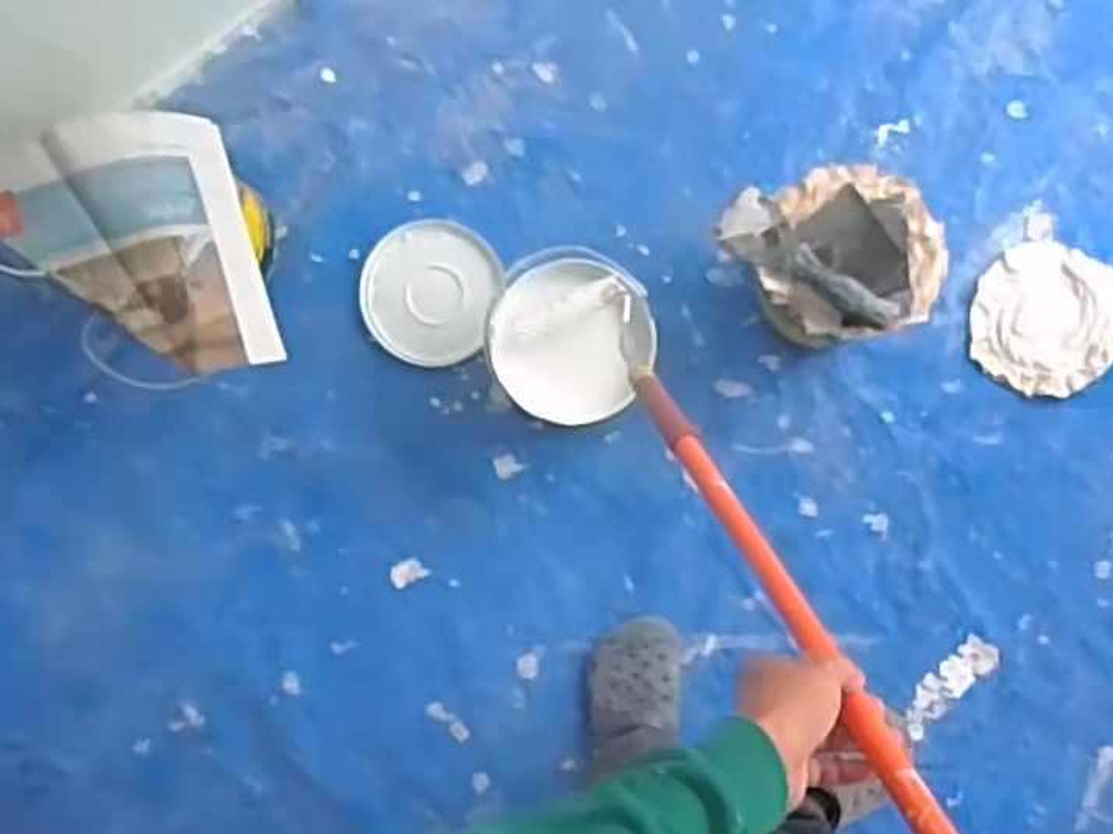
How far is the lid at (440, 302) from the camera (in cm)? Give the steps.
Edges: (431, 219), (431, 367)
Physical size ≈ 18.1 cm
Size in pixels = 367 - 219 = 148 px
Focal length ≈ 1080 px
Distance = focal length · physical size / size in pixels = 1080 · 18.1 / 148 = 132.1 cm
